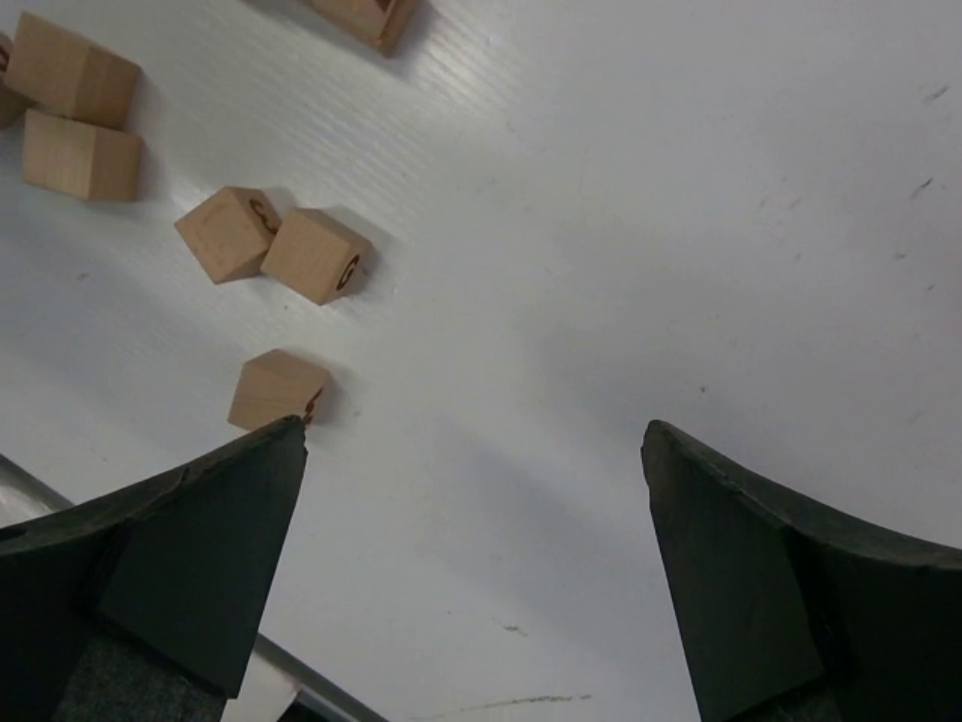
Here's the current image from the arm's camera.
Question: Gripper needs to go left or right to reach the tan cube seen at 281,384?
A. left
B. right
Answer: A. left

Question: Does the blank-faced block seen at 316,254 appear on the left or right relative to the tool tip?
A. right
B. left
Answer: B. left

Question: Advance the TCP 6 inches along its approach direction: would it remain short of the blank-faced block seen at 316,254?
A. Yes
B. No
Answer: B. No

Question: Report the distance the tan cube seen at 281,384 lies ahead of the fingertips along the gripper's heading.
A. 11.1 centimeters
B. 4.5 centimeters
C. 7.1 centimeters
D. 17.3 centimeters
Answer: C. 7.1 centimeters

